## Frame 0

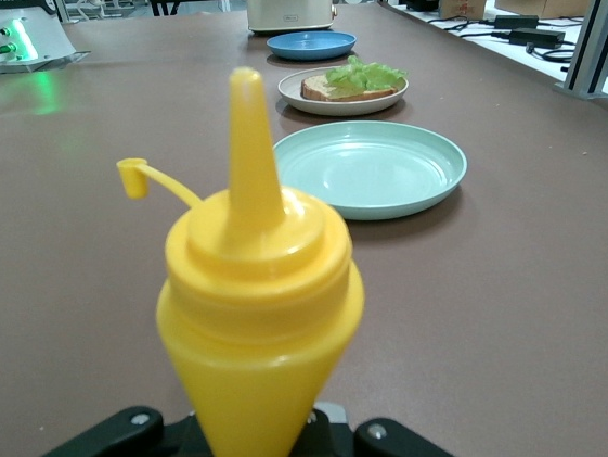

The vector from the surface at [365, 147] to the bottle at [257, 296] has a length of 43cm.
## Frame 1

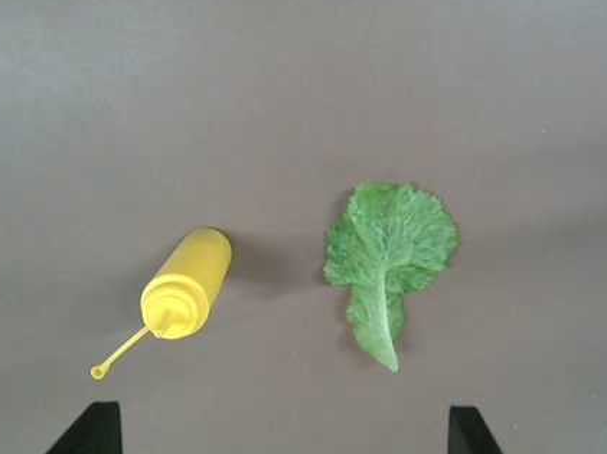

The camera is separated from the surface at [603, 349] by 55cm.
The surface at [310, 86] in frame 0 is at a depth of 65cm.
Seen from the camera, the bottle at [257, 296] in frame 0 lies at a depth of 7cm.
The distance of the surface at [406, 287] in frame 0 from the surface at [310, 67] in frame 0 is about 65cm.
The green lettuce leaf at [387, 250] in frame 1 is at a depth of 50cm.
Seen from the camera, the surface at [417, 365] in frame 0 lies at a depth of 24cm.
